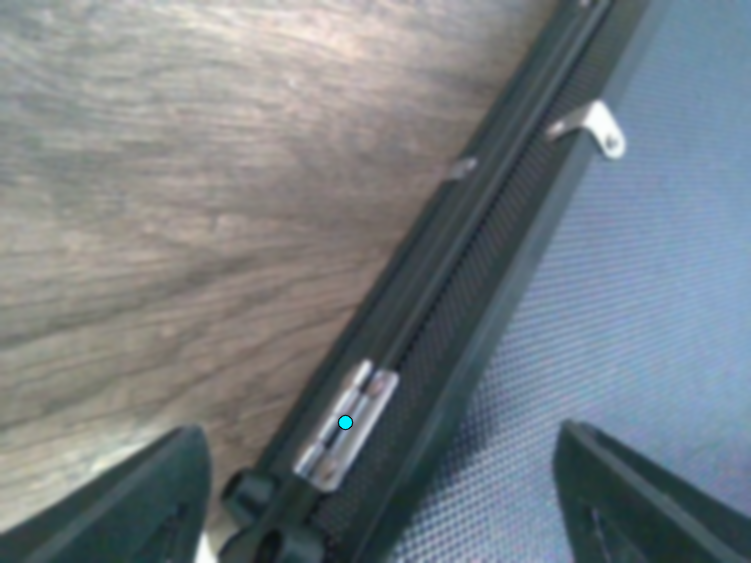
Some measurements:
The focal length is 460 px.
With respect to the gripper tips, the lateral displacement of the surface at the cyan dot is 1 cm left.
